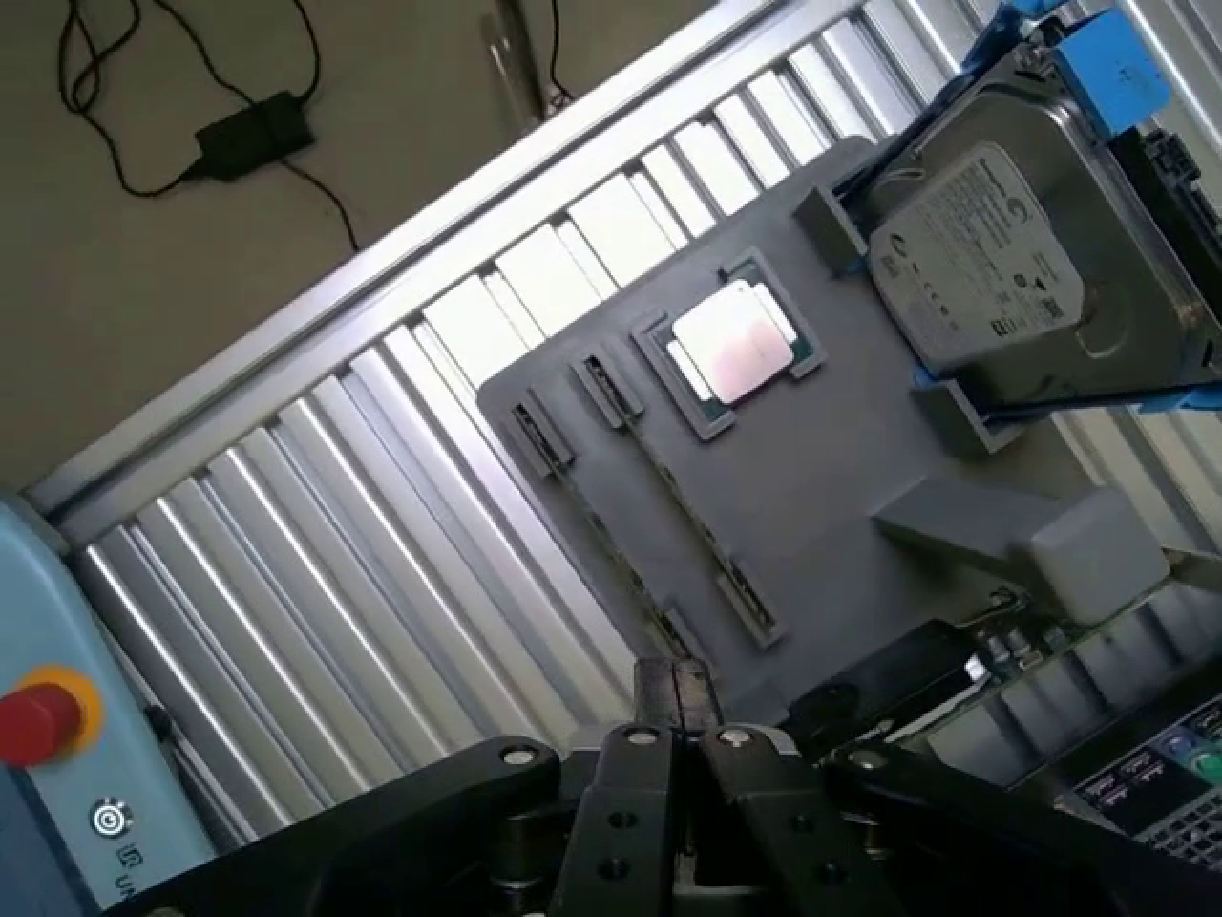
**Question:** Along the image's horizontal, which way should someone push the ram to move it toward the silver hard drive, right or left?
**Answer:** right

**Question:** Which direction, right or left from the camera's perspective, does the CPU travel if someone pushes it directly toward the silver hard drive?
**Answer:** right

